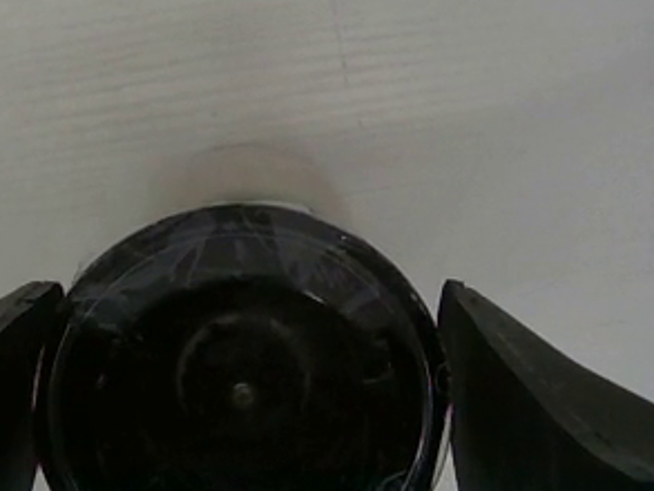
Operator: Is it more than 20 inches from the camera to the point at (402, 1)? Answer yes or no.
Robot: No
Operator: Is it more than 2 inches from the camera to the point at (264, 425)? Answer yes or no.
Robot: Yes
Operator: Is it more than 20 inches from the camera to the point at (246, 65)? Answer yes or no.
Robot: No
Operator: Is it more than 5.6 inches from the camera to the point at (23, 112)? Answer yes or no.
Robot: Yes
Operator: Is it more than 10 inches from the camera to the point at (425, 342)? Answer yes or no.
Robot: No
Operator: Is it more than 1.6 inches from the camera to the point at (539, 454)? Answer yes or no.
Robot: Yes
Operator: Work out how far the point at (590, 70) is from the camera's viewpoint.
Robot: Roughly 10.1 inches
